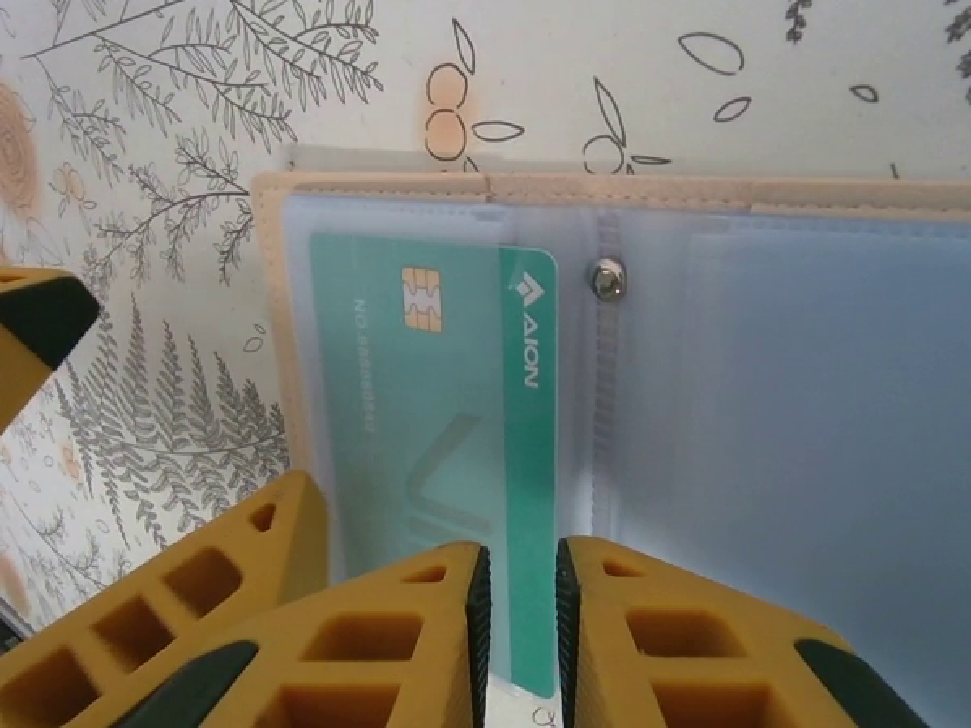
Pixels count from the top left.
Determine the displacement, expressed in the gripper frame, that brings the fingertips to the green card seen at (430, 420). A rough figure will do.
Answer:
About 15 millimeters left, 13 millimeters up and 20 millimeters forward.
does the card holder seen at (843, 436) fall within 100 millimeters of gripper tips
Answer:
Yes.
